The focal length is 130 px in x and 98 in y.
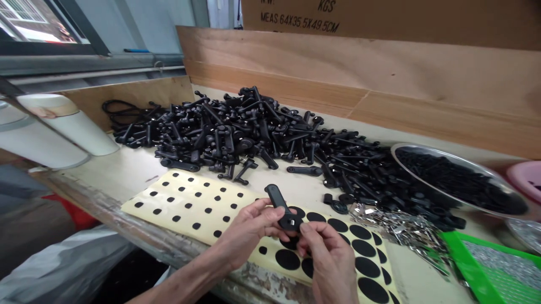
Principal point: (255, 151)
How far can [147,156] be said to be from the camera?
1.246 ft

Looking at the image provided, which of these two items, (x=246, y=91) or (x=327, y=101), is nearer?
(x=246, y=91)

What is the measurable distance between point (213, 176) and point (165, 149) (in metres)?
0.173

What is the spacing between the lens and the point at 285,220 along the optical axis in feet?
0.685

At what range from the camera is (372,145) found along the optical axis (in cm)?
43.7

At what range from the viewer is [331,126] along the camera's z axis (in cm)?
49.7

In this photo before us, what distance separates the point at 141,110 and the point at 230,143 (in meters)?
0.443

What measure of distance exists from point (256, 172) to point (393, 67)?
49.3 centimetres

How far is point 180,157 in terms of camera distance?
36.1cm

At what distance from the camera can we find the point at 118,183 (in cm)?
30.9

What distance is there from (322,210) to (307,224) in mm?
122

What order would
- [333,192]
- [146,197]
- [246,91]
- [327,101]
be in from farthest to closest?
[327,101], [246,91], [333,192], [146,197]

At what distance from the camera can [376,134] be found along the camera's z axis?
1.538ft

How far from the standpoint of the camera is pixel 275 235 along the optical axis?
8.82 inches

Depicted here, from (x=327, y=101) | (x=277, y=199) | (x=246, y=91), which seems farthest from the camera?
(x=327, y=101)

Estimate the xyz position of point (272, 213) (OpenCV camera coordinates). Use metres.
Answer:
(0.026, 0.127, 0.204)

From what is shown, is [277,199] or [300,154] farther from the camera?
[300,154]

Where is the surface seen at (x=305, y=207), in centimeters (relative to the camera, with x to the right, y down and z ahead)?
(11.2, 16.9, 29.9)

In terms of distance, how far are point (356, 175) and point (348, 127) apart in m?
0.245

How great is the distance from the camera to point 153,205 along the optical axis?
0.861ft

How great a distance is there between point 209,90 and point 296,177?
622 mm

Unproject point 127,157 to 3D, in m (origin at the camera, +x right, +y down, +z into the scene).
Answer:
(-0.360, 0.020, 0.371)

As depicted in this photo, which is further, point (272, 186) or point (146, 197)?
point (146, 197)
